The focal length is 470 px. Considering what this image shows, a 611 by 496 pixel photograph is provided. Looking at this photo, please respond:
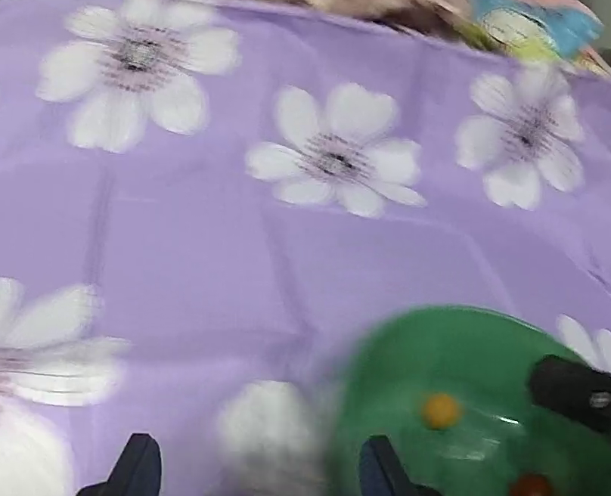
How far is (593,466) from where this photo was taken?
24.2 centimetres

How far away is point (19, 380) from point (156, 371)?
0.087m

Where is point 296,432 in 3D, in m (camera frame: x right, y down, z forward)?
(-0.004, 0.101, 0.241)

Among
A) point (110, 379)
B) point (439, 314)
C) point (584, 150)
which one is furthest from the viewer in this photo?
point (584, 150)

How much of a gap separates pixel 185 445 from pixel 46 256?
236mm

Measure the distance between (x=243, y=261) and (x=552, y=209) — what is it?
52.4cm

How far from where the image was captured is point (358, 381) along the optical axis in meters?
0.243

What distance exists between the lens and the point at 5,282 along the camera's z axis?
334 mm

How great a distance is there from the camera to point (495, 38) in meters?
0.636

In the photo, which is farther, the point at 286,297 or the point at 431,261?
the point at 431,261

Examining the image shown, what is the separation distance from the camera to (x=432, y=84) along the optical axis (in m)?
0.635

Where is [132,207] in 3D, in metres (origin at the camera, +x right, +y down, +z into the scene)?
(-0.177, -0.046, 0.458)

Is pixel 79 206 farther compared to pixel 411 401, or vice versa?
pixel 79 206

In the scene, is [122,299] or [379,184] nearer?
[122,299]

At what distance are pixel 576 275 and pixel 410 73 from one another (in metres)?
0.364

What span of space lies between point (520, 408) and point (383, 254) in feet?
0.714

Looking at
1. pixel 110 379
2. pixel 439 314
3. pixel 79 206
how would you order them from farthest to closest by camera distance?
pixel 79 206, pixel 439 314, pixel 110 379

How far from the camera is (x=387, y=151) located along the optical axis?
662 millimetres

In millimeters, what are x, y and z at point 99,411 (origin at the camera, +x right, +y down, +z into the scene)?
(-121, 94, 241)

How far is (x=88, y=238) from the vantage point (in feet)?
1.317

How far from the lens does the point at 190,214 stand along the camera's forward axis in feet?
1.518

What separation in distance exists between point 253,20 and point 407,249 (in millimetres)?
369

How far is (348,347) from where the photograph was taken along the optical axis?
0.346 metres
